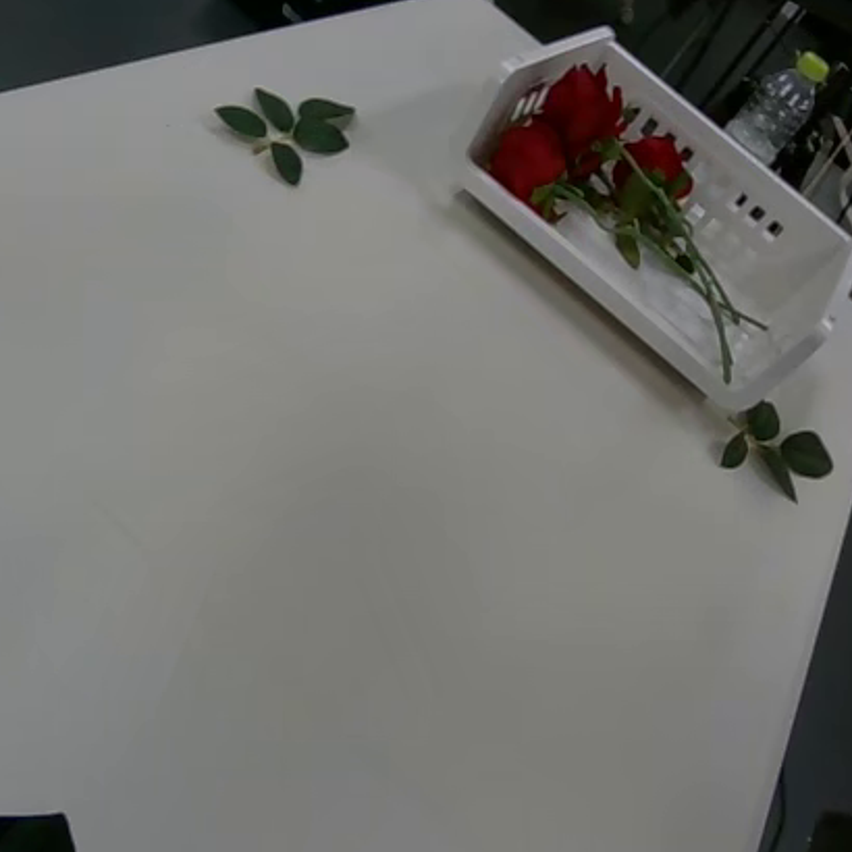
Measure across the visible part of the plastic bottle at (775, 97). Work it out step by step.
True size ≈ 6.9 cm
Edges: (758, 83), (805, 121)
Apparent size = √((805 - 758)² + (121 - 83)²) = 60 px
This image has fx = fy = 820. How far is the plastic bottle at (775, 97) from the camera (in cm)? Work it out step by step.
Depth = focal length · true size / apparent size = 820 · 6.9 / 60 = 94.3 cm
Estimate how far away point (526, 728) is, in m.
0.476
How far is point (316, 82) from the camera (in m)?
0.782
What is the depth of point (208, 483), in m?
0.479
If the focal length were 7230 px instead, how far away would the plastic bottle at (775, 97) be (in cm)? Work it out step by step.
Depth = focal length · true size / apparent size = 7230 · 6.9 / 60 = 831.5 cm
